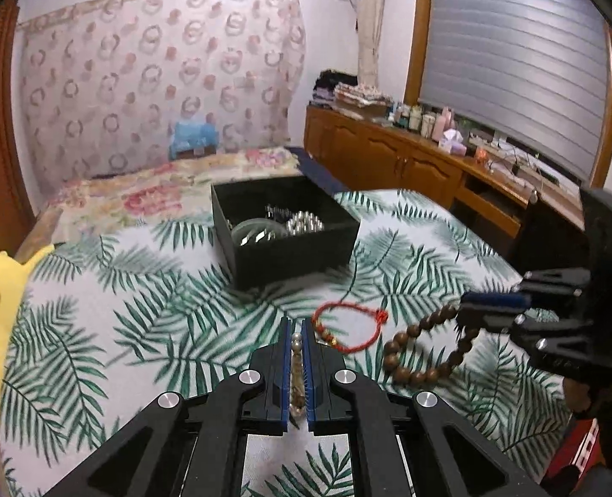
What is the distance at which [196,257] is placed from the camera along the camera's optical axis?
26.9 centimetres

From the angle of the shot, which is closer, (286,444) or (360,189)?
(286,444)

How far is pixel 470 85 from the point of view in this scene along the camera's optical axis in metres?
1.227

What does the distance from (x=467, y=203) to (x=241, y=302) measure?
1252 millimetres

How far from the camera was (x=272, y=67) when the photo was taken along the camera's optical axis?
1716mm

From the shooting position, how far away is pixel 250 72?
167.8cm

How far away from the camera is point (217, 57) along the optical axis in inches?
59.17

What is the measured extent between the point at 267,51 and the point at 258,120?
2.005ft

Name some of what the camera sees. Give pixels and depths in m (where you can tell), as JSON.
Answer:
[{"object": "red cord bracelet", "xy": [348, 324]}, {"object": "black open box", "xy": [284, 235]}, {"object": "brown wooden bead bracelet", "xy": [429, 345]}, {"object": "wooden cabinet", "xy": [403, 158], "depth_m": 1.395}]

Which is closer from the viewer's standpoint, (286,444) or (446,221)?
(286,444)

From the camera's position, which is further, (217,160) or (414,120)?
(414,120)

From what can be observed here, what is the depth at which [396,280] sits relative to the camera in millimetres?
279

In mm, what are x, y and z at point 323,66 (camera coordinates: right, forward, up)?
(168, 1904, 1608)

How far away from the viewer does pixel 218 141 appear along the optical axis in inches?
74.65

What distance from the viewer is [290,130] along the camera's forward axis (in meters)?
2.154

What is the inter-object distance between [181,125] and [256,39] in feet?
2.955

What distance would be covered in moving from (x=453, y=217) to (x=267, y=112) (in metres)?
1.929

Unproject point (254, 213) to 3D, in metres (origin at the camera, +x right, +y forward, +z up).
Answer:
(-0.066, 0.333, 0.045)
